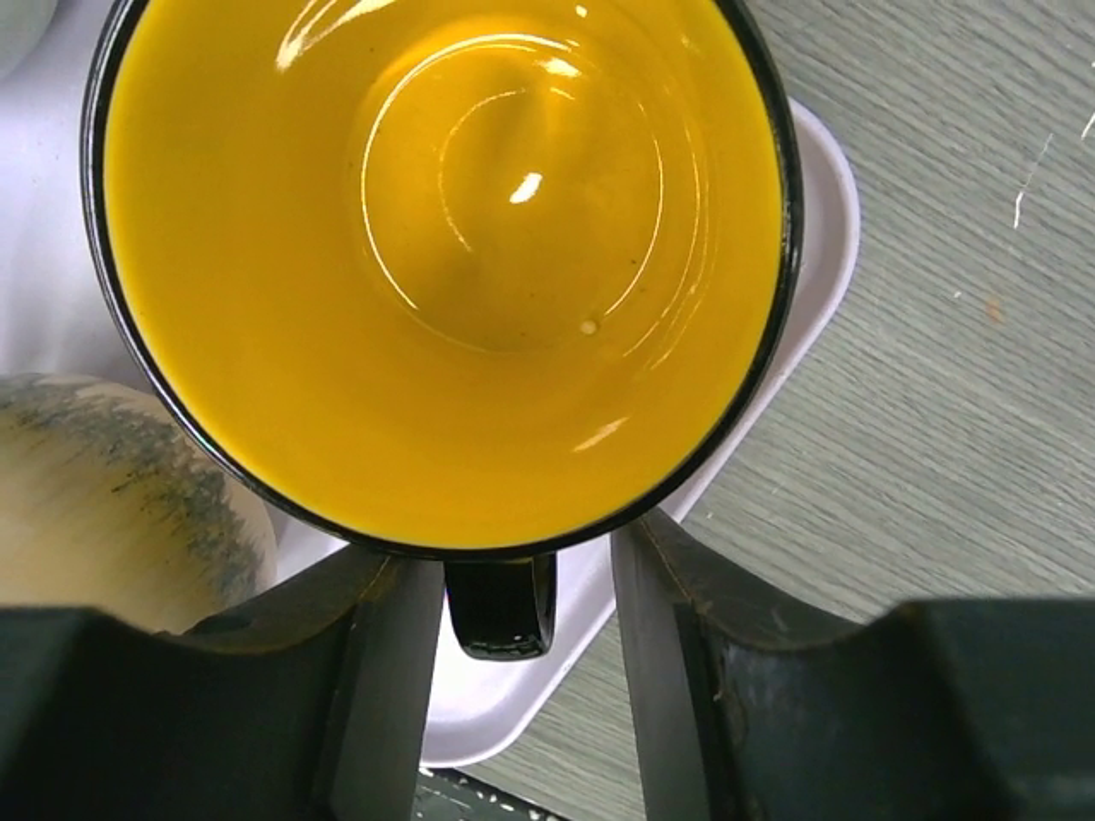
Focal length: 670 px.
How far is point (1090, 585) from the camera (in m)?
0.192
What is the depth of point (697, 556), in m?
0.100
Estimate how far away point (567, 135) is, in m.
0.146
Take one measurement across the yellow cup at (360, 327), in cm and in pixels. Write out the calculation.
Actual span ≈ 8.6 cm
Edge pixels: (122, 327), (781, 327)
Span in pixels = 781 - 122 = 659 px
